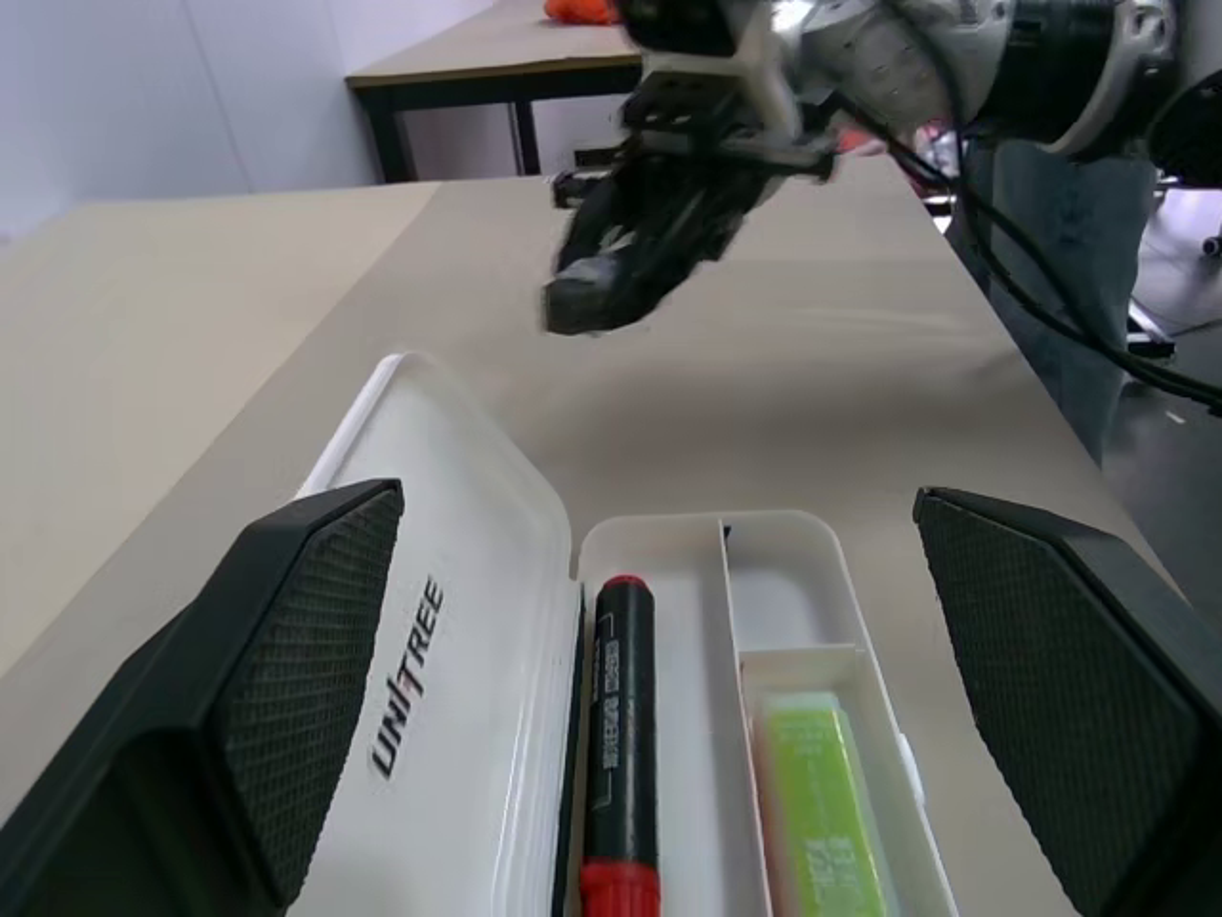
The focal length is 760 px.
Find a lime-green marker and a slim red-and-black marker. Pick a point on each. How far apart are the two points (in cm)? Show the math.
Lime-green marker: pixel (825, 854), depth: about 18.4 cm
Slim red-and-black marker: pixel (621, 887), depth: about 17.5 cm
Gap across the image: about 5.1 cm
Depth gap = 18.4 - 17.5 = 0.9 cm
Distance = sqrt(gap across the image^2 + depth gap^2) = sqrt(5.1^2 + 0.9^2) = 5.2 cm
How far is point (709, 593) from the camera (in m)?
0.263
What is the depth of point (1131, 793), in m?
0.062
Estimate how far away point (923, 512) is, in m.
0.101
